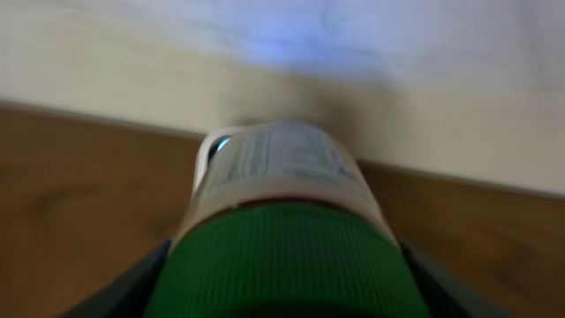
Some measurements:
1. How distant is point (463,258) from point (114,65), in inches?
13.7 inches.
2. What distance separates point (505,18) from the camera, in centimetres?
14.4 centimetres.
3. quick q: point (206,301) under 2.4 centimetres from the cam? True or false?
False.
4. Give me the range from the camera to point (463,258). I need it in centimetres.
27.1 centimetres.
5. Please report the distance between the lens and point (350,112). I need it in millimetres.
227 millimetres.
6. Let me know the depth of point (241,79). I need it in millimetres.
212 millimetres.
